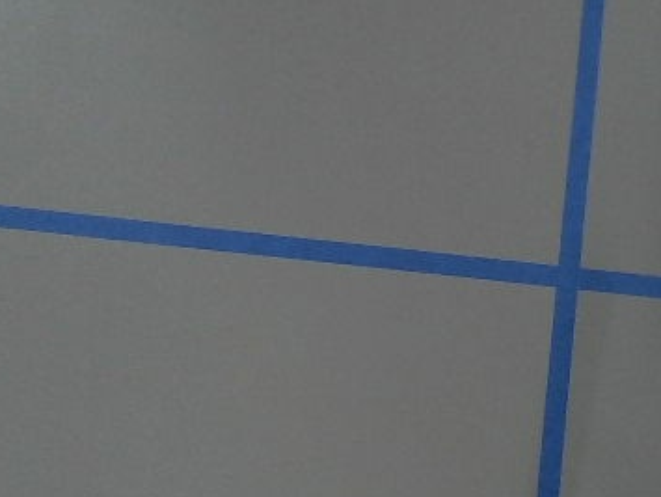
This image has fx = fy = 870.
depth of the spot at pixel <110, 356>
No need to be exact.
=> around 15 in
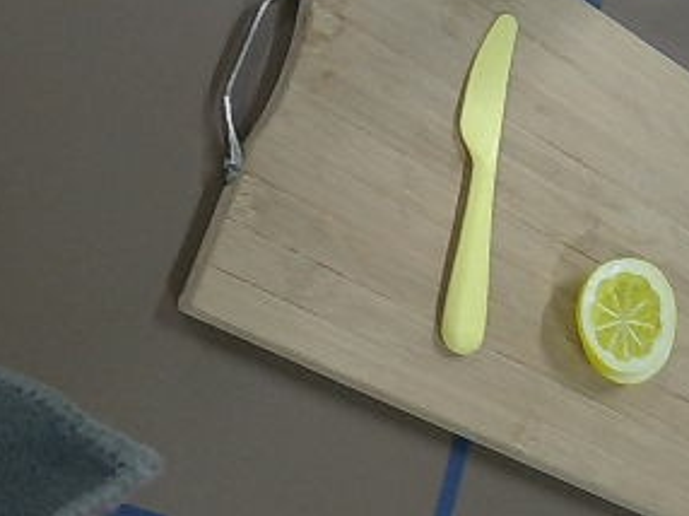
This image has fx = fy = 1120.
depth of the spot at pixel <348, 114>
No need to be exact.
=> around 20 in
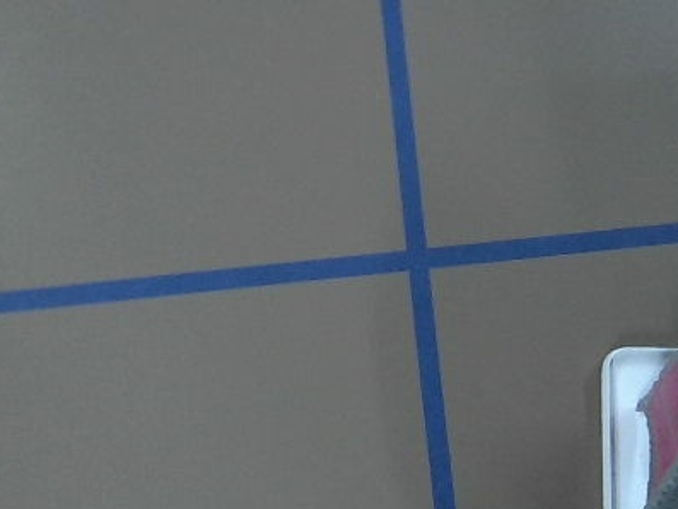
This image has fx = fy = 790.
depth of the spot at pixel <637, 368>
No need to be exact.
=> around 15 in
